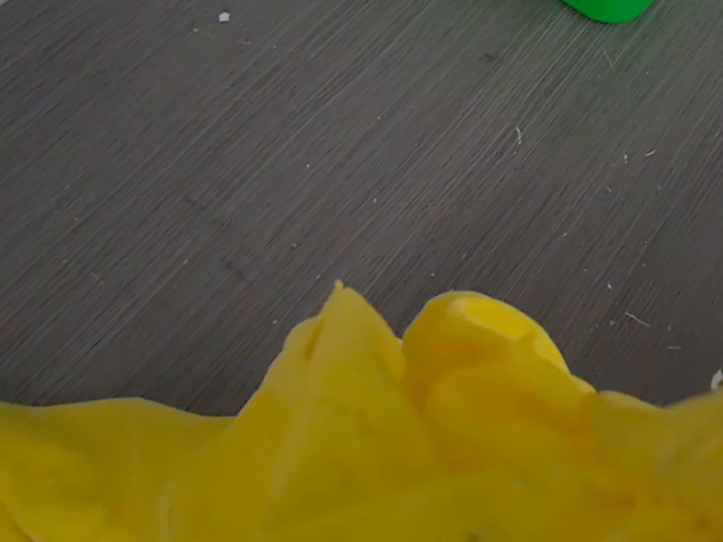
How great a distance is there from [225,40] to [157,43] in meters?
0.042

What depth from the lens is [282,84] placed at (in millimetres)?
507

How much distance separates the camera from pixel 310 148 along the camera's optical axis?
48.8 cm

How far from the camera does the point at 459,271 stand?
45.0 cm

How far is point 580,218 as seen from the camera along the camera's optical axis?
456mm

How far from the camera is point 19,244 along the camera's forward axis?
1.579ft

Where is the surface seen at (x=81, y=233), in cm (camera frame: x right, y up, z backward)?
(-15.3, 2.3, -48.0)

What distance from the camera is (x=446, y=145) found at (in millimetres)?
481

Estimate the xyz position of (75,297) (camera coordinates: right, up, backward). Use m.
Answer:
(-0.150, -0.011, -0.466)

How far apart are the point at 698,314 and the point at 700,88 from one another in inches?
6.22

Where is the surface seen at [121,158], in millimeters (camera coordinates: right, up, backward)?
(-137, 66, -496)

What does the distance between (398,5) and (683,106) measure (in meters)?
0.210

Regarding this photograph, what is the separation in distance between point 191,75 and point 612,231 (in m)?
0.287

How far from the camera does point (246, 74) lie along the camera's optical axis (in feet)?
1.678

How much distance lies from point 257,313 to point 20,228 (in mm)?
144

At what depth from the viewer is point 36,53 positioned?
52.7 cm

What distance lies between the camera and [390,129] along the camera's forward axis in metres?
0.489

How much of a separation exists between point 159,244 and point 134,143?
0.067 metres
